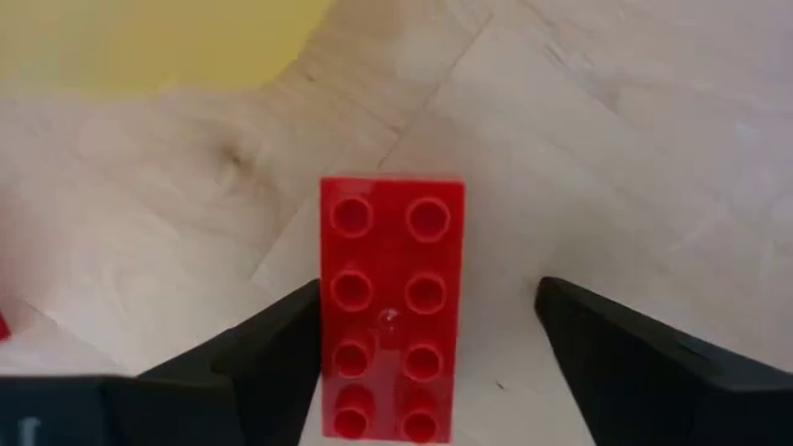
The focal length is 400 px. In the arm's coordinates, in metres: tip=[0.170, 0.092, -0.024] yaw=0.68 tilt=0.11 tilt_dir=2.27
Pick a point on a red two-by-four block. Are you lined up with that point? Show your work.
Red two-by-four block: pixel (392, 309)
Spot straight below the gripper: (437, 293)
Offset right in the picture ≈ -0.012 m
Offset up in the picture ≈ 0.004 m
Picture right, in the arm's axes = (cos(yaw), sin(yaw)) = (cos(0.68), sin(0.68)) = (0.778, 0.629)
Picture up, in the arm's axes = (-sin(yaw), cos(yaw)) = (-0.629, 0.778)
Move = offset right × picture right + offset up × picture up = -0.012 × (0.778, 0.629) + 0.004 × (-0.629, 0.778) = (-0.012, -0.004) m
New position = tip + move = (0.170, 0.092) + (-0.012, -0.004) = (0.158, 0.088) m
Length of the move = √((-0.012)² + (-0.004)²) = 0.013 m
Lined up (within 0.02 m)? 0.013 < 0.02, so yes
